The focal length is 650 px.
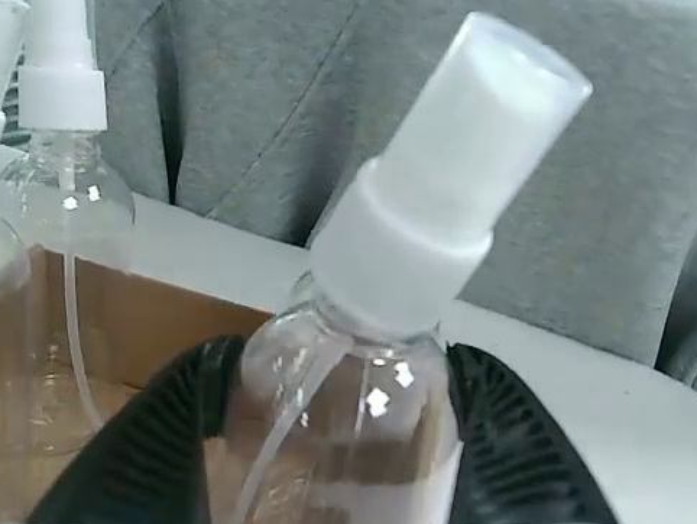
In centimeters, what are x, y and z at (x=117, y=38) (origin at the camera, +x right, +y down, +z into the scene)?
(-14.3, -13.9, 40.5)

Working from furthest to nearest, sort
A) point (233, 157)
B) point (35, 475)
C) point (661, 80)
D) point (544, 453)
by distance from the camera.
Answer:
point (233, 157) → point (661, 80) → point (35, 475) → point (544, 453)

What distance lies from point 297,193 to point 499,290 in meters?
0.138

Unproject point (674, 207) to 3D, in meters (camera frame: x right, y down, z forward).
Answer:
(0.154, -0.026, 0.309)

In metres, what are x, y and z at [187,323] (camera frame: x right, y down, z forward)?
(-0.059, 0.023, 0.240)

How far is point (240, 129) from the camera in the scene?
1.300ft

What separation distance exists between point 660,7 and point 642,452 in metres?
0.195

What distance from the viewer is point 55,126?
0.176 m

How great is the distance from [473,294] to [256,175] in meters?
0.151

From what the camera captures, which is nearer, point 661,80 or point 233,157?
point 661,80

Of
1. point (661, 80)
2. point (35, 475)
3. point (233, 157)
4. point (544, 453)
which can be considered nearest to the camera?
point (544, 453)

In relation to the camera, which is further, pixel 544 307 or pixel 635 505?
pixel 544 307

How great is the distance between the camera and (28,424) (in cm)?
22.1

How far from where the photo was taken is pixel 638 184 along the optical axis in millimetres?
309

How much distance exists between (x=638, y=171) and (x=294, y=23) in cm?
19.6

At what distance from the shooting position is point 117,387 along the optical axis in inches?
9.97

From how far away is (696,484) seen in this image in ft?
0.904

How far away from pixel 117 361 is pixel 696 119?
0.268 metres

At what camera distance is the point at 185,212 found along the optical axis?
0.414 meters

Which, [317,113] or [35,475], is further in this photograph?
[317,113]

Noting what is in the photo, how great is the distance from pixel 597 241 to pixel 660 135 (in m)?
0.057

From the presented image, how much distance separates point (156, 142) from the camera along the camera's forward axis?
16.91 inches

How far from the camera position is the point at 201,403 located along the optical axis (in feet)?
0.343
